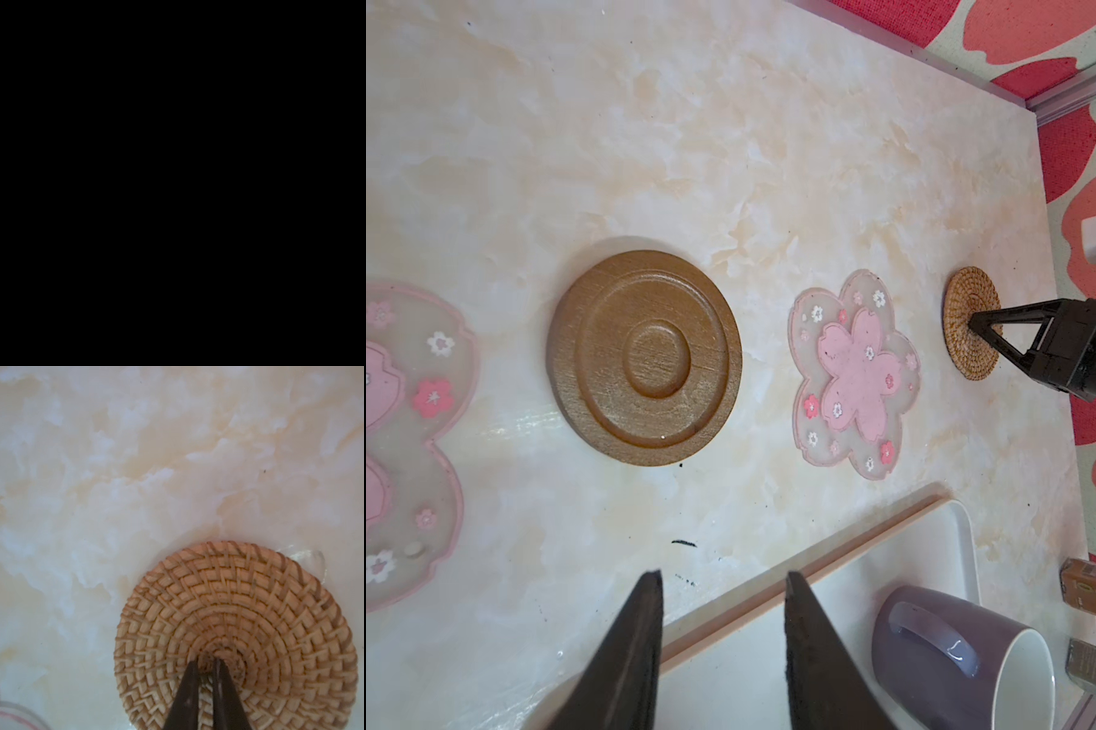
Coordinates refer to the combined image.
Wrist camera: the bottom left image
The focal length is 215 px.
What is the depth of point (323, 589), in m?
0.089
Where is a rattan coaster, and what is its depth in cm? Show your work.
Location: (260, 599)
Opposite edges: (115, 639), (355, 650)
Size in pixels = √((355 - 115)² + (650 - 639)²) = 240 px
Real size ≈ 10.6 cm
Distance = focal length · real size / size in pixels = 215 · 10.6 / 240 = 9.5 cm
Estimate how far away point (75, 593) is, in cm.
11.0
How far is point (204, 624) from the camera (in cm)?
9.6
